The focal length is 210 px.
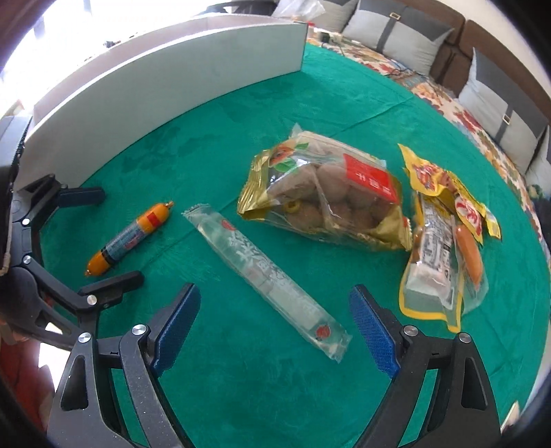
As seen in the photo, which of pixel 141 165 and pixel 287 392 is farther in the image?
pixel 141 165

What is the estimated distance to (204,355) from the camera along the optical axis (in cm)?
11.9

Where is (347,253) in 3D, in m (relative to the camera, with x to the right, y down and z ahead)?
(0.059, 0.020, 0.158)

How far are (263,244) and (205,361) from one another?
0.096m

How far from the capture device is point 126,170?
0.612 feet

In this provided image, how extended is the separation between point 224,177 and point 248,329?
0.424ft

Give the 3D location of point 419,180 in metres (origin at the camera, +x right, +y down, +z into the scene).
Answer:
(0.123, -0.040, 0.144)

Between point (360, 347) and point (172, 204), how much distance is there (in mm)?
188

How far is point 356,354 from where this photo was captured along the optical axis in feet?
0.405

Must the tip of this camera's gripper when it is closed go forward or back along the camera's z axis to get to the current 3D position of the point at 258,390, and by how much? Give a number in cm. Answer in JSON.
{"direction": "back", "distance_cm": 1.9}

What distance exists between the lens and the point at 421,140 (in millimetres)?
247

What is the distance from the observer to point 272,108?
0.242 meters

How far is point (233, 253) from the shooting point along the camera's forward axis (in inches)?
5.53

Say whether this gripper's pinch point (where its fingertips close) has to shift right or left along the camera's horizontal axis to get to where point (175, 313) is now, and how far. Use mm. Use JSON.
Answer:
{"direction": "left", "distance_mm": 44}

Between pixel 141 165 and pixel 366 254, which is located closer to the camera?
pixel 366 254

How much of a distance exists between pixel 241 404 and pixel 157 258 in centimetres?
12.4

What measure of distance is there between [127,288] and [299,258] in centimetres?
13.0

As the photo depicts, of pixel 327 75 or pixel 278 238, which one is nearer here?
pixel 278 238

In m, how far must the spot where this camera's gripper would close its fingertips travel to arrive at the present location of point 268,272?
0.010

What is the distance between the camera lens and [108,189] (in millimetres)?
174

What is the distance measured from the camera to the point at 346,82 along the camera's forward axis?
30.6 centimetres

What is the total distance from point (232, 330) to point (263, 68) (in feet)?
1.094

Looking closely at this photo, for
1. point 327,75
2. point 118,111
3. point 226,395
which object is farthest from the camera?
point 327,75

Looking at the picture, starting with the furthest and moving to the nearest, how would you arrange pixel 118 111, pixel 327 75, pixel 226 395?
pixel 327 75 → pixel 118 111 → pixel 226 395

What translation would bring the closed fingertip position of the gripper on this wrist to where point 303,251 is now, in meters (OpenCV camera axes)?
(0.022, -0.019, 0.028)

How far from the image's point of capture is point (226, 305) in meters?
0.136

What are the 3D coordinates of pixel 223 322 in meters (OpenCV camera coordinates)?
(-0.033, 0.064, 0.131)
